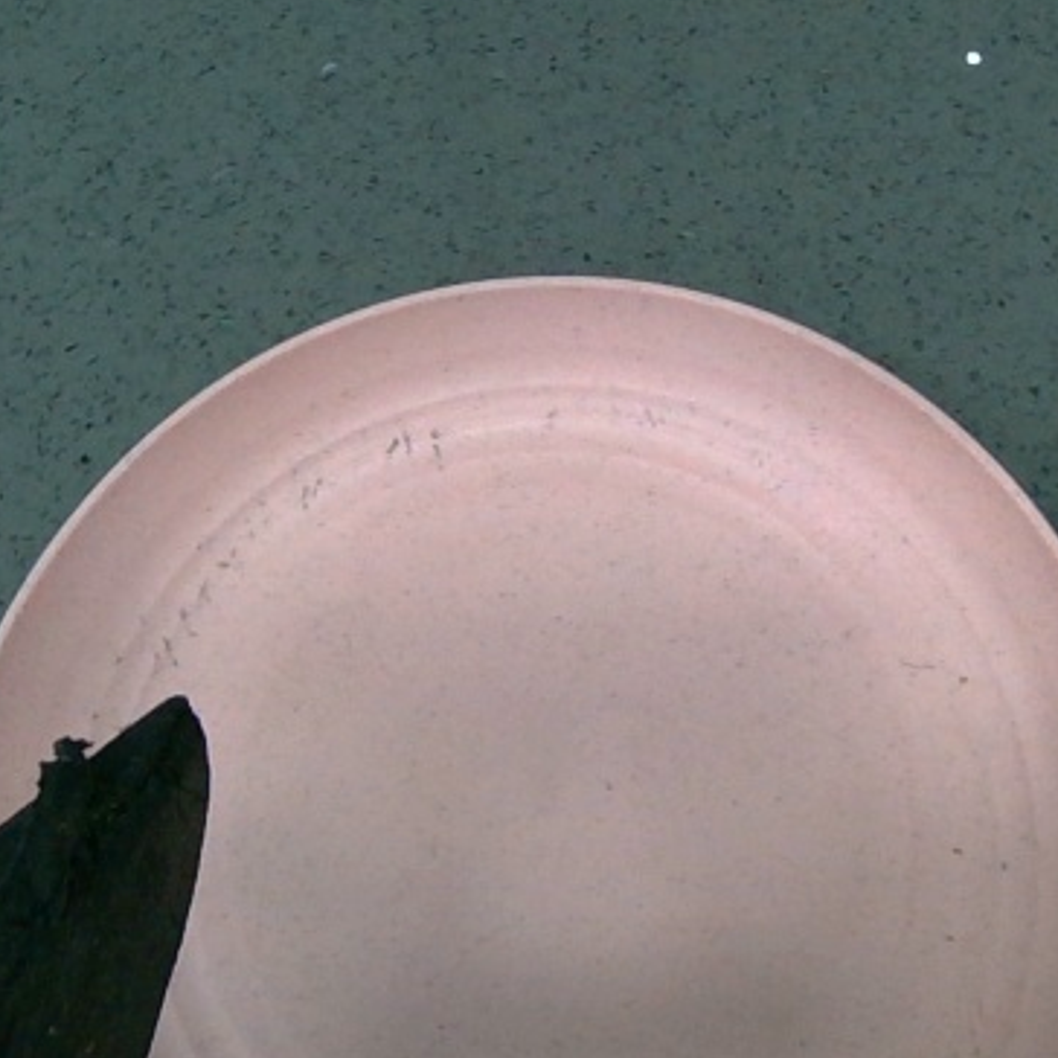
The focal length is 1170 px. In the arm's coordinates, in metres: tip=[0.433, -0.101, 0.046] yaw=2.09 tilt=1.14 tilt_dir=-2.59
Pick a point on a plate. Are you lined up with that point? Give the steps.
Plate: at (684, 844)
Going straight down, the gripper lands at: (658, 1055)
Gap right in the picture ≈ 0.007 m
Gap up in the picture ≈ 0.038 m
Picture right, in the arm's axes = (cos(yaw), sin(yaw)) = (cos(2.09), sin(2.09)) = (-0.496, 0.868)
Picture up, in the arm's axes = (-sin(yaw), cos(yaw)) = (-0.868, -0.496)
Move = gap right * picture right + gap up * picture up = 0.007 * (-0.496, 0.868) + 0.038 * (-0.868, -0.496) = (-0.036, -0.013) m
Goal = tip + move = (0.433, -0.101) + (-0.036, -0.013) = (0.397, -0.114) m
Length of the move = sqrt((-0.036)^2 + (-0.013)^2) = 0.038 m
Lined up (within 0.02 m)? 0.038 >= 0.02, so no
